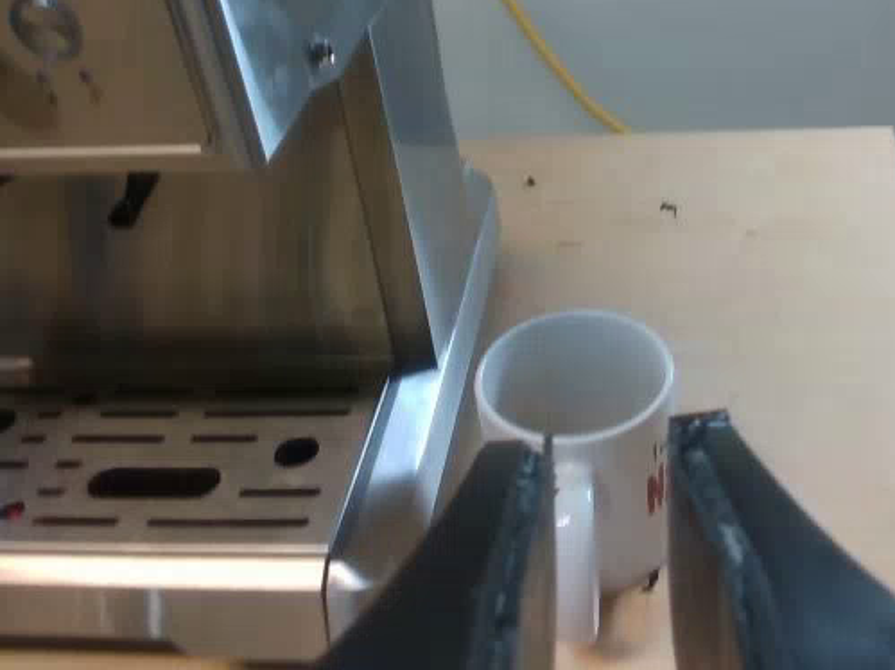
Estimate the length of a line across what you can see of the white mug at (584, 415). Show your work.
Physical span ≈ 12.0 cm
Edges: (547, 315), (645, 577)
Span in pixels = √((645 − 547)² + (577 − 315)²) = 280 px
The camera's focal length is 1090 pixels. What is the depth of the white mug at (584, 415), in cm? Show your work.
Distance = focal length × physical span ÷ span in pixels = 1090 × 12.0 ÷ 280 = 46.7 cm
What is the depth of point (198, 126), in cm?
32.3
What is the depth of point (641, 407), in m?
0.468
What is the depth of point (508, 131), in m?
1.321
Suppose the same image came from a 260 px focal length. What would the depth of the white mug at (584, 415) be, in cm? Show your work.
Distance = focal length × physical span ÷ span in pixels = 260 × 12.0 ÷ 280 = 11.1 cm
